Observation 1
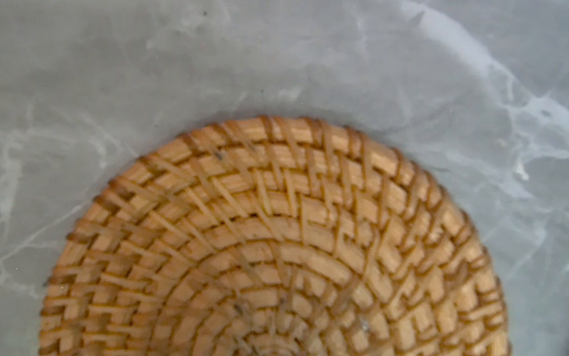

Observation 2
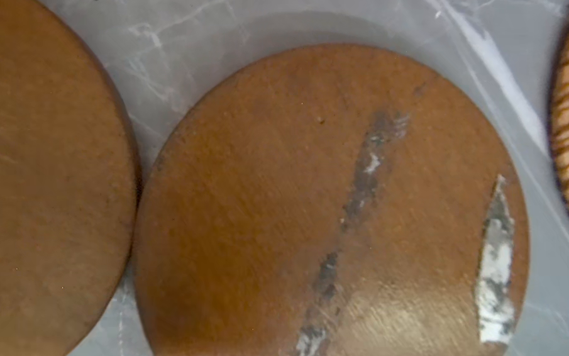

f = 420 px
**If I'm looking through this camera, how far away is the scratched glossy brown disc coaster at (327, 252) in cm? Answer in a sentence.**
Measured from the camera, the scratched glossy brown disc coaster at (327, 252) is 11.8 cm away.

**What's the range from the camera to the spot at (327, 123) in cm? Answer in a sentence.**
Measured from the camera, the spot at (327, 123) is 11.4 cm away.

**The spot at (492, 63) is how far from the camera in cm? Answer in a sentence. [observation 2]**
The spot at (492, 63) sits 13.3 cm from the camera.

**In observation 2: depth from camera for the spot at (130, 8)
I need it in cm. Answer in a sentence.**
The camera is separated from the spot at (130, 8) by 11.2 cm.

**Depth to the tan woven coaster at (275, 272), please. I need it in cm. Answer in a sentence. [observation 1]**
The depth of the tan woven coaster at (275, 272) is 9.5 cm.

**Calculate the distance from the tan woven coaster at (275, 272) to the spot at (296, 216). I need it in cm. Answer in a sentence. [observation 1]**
The distance of the tan woven coaster at (275, 272) from the spot at (296, 216) is about 1.3 cm.

